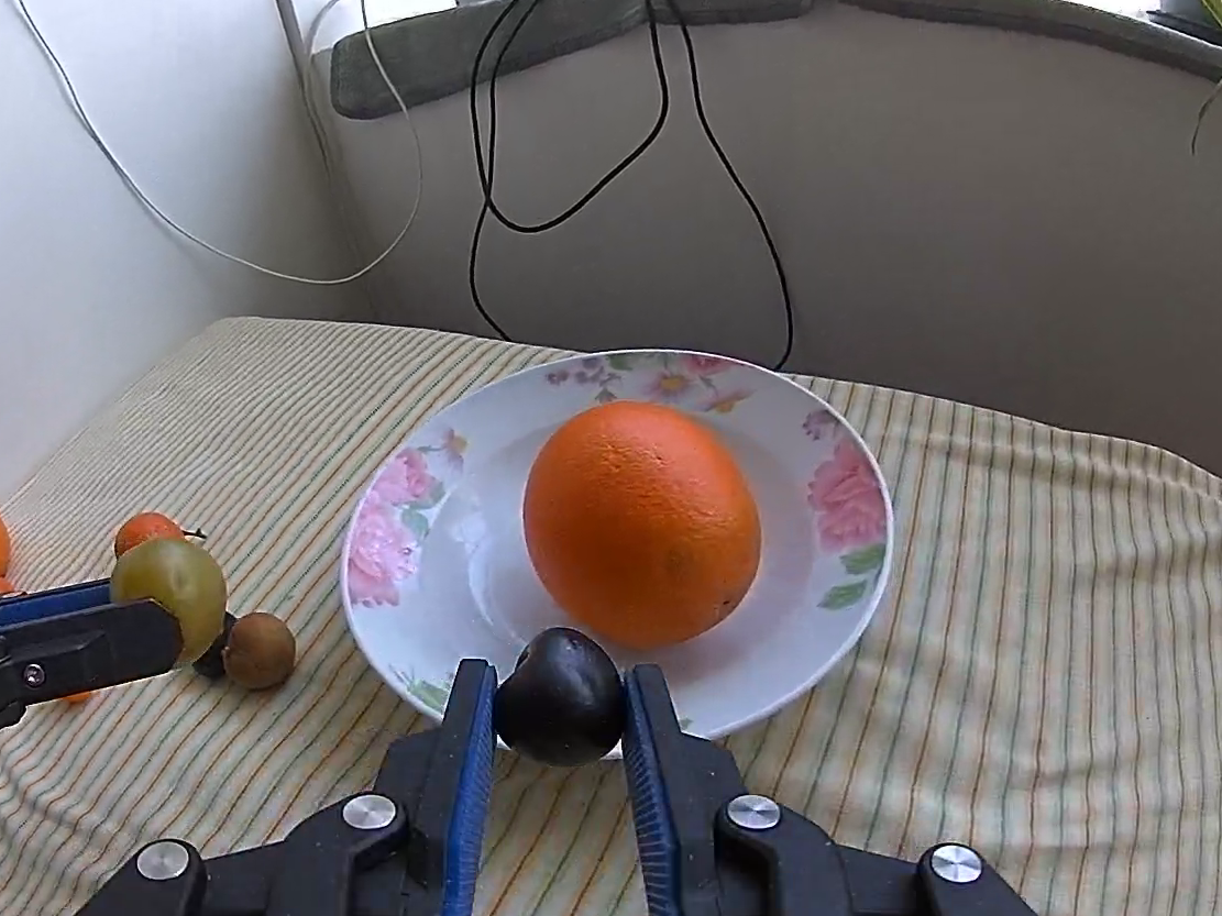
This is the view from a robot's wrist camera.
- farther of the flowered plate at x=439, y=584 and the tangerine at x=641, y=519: the flowered plate
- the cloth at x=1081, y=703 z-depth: 15.4 cm
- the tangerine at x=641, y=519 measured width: 6.3 cm
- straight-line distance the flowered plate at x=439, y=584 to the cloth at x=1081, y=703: 21.5 cm
